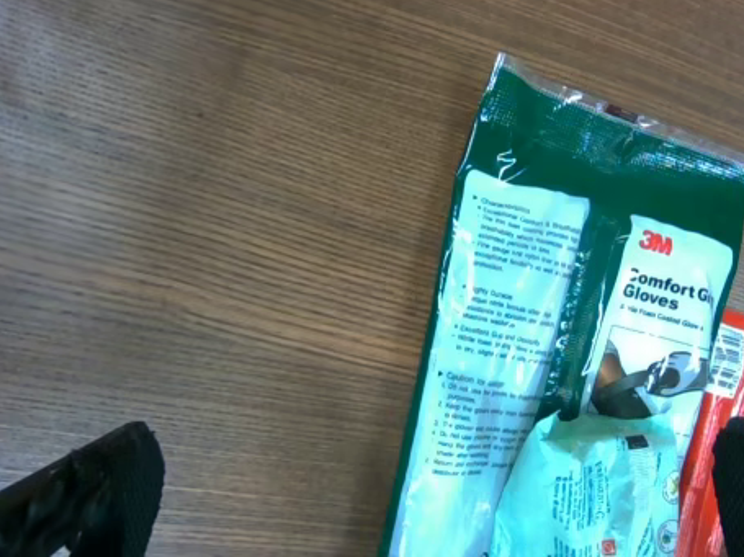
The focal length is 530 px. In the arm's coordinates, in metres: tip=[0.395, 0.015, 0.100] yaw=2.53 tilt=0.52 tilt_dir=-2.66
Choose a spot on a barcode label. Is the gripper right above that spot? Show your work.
Barcode label: at (730, 343)
Going straight down, the gripper lands at: (363, 353)
Gap right in the image ≈ 0.164 m
Gap up in the image ≈ 0.000 m
Image right, in the arm's axes = (cos(yaw), sin(yaw)) = (cos(2.53), sin(2.53)) = (-0.819, 0.574)
Image up, in the arm's axes = (-sin(yaw), cos(yaw)) = (-0.574, -0.819)
Move = gap right × image right + gap up × image up = 0.164 × (-0.819, 0.574) + 0.000 × (-0.574, -0.819) = (-0.134, 0.094) m
Target = tip + move = (0.395, 0.015) + (-0.134, 0.094) = (0.261, 0.109) m
Distance to move = √((-0.134)² + 0.094²) = 0.164 m
Lined up (within 0.02 m)? 0.164 ≥ 0.02, so no
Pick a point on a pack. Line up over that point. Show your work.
Pack: at (599, 204)
Going straight down, the gripper lands at: (363, 353)
Gap right in the image ≈ 0.091 m
Gap up in the image ≈ 0.059 m
Image right, in the arm's axes = (cos(yaw), sin(yaw)) = (cos(2.53), sin(2.53)) = (-0.819, 0.574)
Image up, in the arm's axes = (-sin(yaw), cos(yaw)) = (-0.574, -0.819)
Move = gap right × image right + gap up × image up = 0.091 × (-0.819, 0.574) + 0.059 × (-0.574, -0.819) = (-0.108, 0.004) m
Target = tip + move = (0.395, 0.015) + (-0.108, 0.004) = (0.287, 0.019) m
Distance to move = √((-0.108)² + 0.004²) = 0.108 m
Lined up before moving (within 0.02 m)? 0.108 ≥ 0.02, so no
